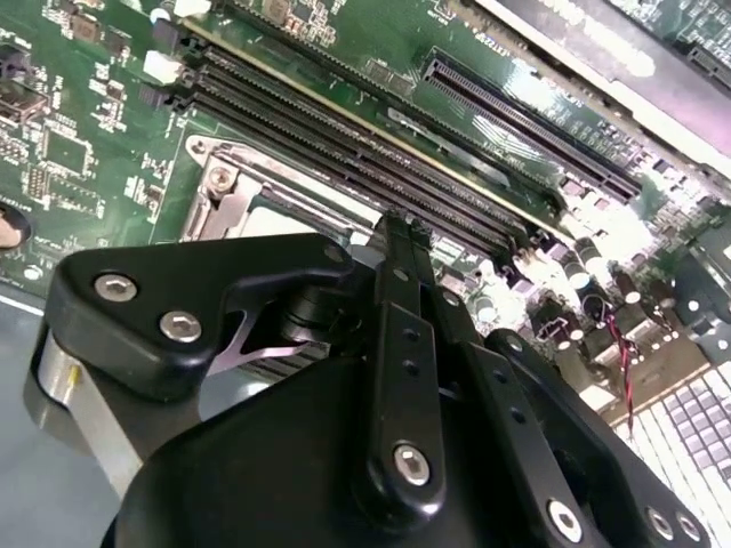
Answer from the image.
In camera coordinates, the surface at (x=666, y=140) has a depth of 3.5 in.
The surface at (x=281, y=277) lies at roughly 3.8 in from the camera.
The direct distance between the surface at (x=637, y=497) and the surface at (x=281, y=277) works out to 3.1 in.
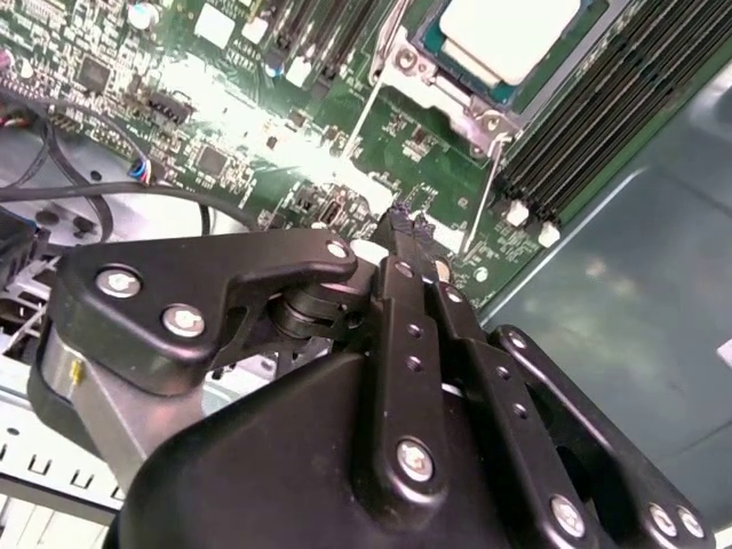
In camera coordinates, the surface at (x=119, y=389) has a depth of 2.6 in.
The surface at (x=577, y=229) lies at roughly 8.8 in from the camera.
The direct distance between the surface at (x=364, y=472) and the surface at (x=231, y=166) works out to 7.2 in.
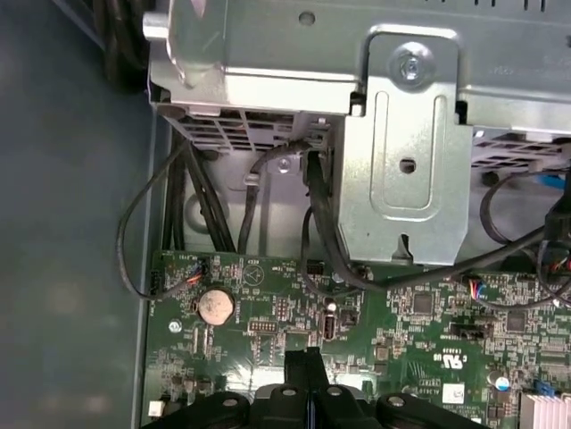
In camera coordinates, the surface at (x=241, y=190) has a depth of 8.9 in.
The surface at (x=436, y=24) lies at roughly 5.1 in from the camera.
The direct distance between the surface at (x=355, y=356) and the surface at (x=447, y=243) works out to 4.3 in.
